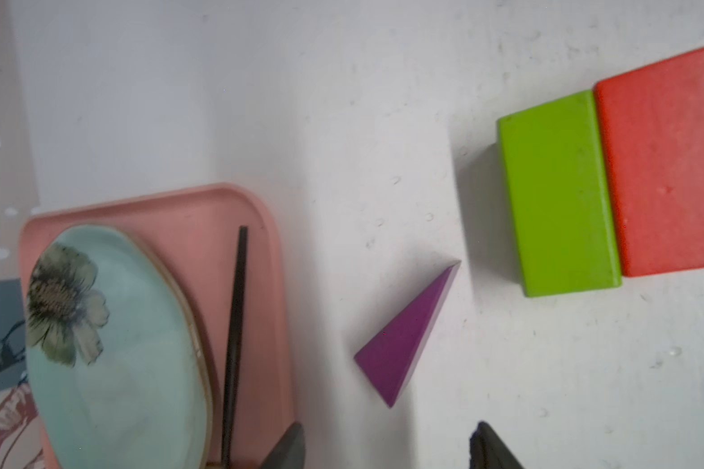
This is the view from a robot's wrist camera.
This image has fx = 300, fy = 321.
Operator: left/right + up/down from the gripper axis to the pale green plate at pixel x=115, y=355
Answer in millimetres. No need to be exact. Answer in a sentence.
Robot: The sideways and vertical offset from the gripper's axis to the pale green plate at pixel x=115, y=355 is 203 mm left and 72 mm down.
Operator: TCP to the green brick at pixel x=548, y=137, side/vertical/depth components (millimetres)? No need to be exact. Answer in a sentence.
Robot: Travel 54 mm right, 77 mm up and 45 mm forward.
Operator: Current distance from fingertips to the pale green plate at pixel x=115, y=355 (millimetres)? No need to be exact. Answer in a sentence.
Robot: The gap is 242 mm.
